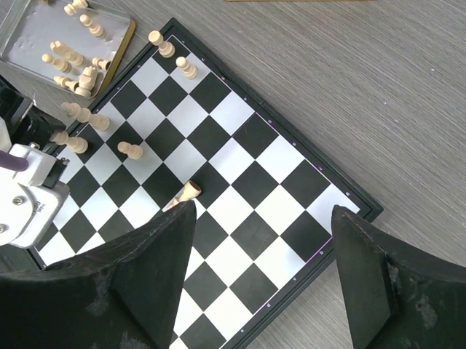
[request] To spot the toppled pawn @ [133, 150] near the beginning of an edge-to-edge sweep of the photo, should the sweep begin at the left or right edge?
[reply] Left
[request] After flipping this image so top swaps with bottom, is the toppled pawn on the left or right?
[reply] Left
